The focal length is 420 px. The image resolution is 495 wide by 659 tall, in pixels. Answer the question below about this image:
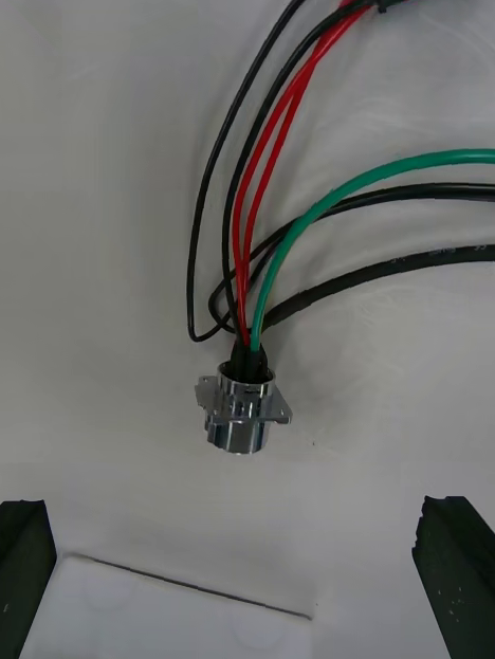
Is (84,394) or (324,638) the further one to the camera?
(324,638)

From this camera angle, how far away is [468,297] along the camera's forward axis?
0.139m

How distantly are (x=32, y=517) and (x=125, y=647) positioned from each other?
0.356m

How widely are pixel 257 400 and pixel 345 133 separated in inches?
3.56

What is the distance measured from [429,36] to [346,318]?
0.285ft

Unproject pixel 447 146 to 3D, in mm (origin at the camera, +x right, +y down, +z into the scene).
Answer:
(55, -50, 113)

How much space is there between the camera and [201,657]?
357mm

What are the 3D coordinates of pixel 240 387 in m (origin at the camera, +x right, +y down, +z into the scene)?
(-0.002, 0.020, 0.146)

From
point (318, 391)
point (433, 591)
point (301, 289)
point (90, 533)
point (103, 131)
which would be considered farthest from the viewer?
point (90, 533)

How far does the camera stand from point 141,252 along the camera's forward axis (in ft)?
0.505

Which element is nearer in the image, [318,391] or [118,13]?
[118,13]

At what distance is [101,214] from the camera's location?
0.147 metres

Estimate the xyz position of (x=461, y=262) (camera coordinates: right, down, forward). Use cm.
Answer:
(6.6, -2.1, 12.8)

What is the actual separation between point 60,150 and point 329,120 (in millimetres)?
88

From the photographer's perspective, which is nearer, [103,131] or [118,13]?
[118,13]

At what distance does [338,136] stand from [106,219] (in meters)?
0.084

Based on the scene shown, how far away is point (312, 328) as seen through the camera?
0.521 ft

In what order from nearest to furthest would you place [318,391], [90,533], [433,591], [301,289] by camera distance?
[433,591]
[301,289]
[318,391]
[90,533]

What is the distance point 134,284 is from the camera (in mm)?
163

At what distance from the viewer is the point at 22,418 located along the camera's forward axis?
0.780 feet

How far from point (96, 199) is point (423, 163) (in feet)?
0.348

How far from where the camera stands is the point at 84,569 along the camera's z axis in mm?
350

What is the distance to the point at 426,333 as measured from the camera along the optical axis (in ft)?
0.493
